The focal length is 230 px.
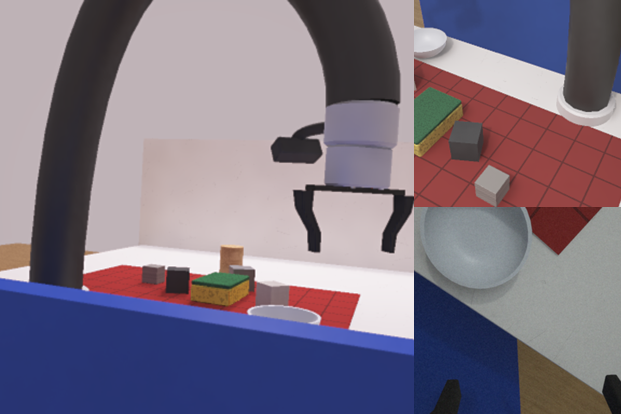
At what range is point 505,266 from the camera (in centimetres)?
20.0

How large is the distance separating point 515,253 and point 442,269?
2.41 inches

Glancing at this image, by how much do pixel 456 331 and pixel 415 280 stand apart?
0.225 m

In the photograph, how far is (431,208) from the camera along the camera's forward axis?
0.170 meters

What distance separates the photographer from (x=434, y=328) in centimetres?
63.9

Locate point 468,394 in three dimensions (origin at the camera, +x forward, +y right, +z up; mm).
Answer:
(544, -116, -199)

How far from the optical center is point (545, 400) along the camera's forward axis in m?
1.310

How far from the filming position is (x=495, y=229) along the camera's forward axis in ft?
0.641

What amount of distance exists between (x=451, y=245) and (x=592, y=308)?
15.2 cm

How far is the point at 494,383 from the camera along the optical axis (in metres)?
0.636

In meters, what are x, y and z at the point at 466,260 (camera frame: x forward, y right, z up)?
(0.204, -0.045, 0.045)

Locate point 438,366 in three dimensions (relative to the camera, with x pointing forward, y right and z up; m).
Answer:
(0.544, -0.188, -0.133)

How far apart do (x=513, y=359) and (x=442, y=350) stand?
274 millimetres

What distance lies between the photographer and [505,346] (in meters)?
0.826

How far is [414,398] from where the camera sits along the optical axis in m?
0.446

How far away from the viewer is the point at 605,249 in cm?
21.2
